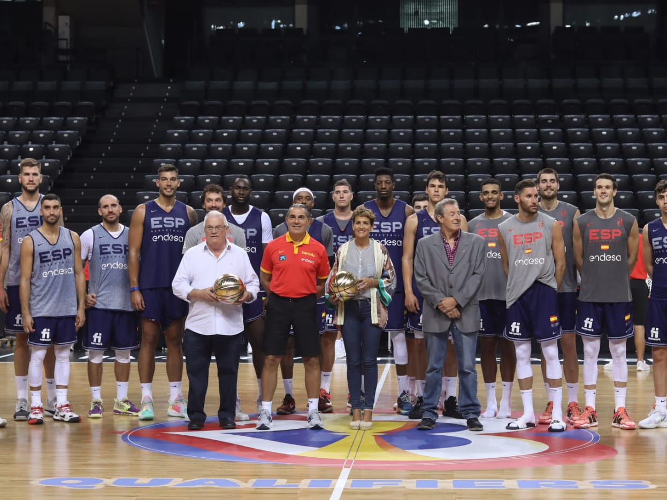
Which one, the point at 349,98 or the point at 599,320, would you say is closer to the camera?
the point at 599,320

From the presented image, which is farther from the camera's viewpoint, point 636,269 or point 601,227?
point 636,269

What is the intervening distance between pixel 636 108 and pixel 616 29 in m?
3.77

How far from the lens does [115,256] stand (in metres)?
7.72

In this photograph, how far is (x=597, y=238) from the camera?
23.4 ft

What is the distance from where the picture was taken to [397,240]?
7.72m

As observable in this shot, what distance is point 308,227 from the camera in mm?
7424

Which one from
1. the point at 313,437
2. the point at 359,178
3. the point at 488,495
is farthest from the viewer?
the point at 359,178

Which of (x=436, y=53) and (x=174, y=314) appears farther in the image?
(x=436, y=53)

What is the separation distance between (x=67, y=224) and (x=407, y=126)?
665 cm

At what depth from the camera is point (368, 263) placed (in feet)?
23.0

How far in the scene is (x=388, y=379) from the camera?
10389 mm

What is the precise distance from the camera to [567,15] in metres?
22.2

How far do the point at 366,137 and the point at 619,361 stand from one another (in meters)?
10.7

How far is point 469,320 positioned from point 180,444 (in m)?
2.36

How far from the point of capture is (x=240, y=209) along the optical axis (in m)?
7.79

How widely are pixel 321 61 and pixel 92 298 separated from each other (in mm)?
14493

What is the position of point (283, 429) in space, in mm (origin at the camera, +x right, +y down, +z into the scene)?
(-388, 1387, 6980)

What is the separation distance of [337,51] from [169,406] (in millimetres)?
14859

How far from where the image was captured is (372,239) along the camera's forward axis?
736 cm

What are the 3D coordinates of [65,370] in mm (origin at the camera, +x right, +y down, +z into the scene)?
(-2221, 997, 7494)

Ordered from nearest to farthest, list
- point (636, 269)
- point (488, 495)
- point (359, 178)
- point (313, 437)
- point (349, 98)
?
point (488, 495) < point (313, 437) < point (636, 269) < point (359, 178) < point (349, 98)

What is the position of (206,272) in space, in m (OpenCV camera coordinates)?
(-0.97, 0.18, 6.93)
